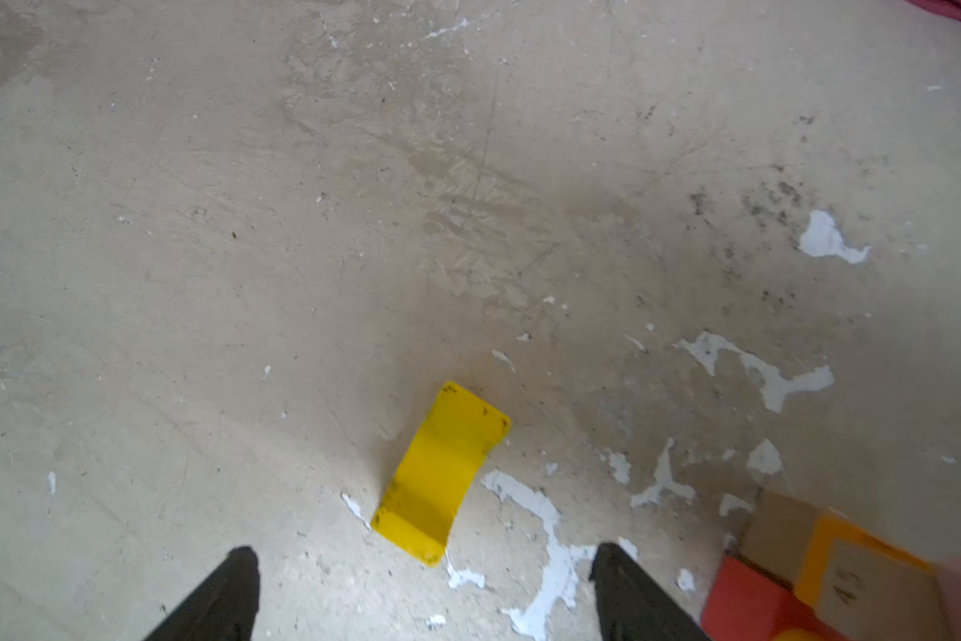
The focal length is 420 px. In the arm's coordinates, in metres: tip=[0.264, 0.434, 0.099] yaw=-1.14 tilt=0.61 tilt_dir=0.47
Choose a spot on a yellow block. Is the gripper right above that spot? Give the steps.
Yellow block: at (441, 473)
Going straight down, the gripper lands at: (424, 500)
Error right in the picture ≈ 0.007 m
Error up in the picture ≈ 0.009 m
Picture right, in the arm's axes = (cos(yaw), sin(yaw)) = (cos(-1.14), sin(-1.14)) = (0.418, -0.909)
Picture up, in the arm's axes = (-sin(yaw), cos(yaw)) = (0.909, 0.418)
Move = error right × picture right + error up × picture up = 0.007 × (0.418, -0.909) + 0.009 × (0.909, 0.418) = (0.011, -0.003) m
Goal = tip + move = (0.264, 0.434) + (0.011, -0.003) = (0.275, 0.431) m
Distance to move = √(0.011² + (-0.003)²) = 0.011 m
Lined up (within 0.02 m)? 0.011 < 0.02, so yes
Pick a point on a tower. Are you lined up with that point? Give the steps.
Tower: at (825, 606)
Going straight down, the gripper lands at: (424, 500)
Error right in the picture ≈ 0.125 m
Error up in the picture ≈ -0.025 m
Picture right, in the arm's axes = (cos(yaw), sin(yaw)) = (cos(-1.14), sin(-1.14)) = (0.418, -0.909)
Picture up, in the arm's axes = (-sin(yaw), cos(yaw)) = (0.909, 0.418)
Move = error right × picture right + error up × picture up = 0.125 × (0.418, -0.909) + (-0.025) × (0.909, 0.418) = (0.030, -0.124) m
Goal = tip + move = (0.264, 0.434) + (0.030, -0.124) = (0.294, 0.310) m
Distance to move = √(0.030² + (-0.124)²) = 0.128 m
Lined up (within 0.02 m)? 0.128 ≥ 0.02, so no
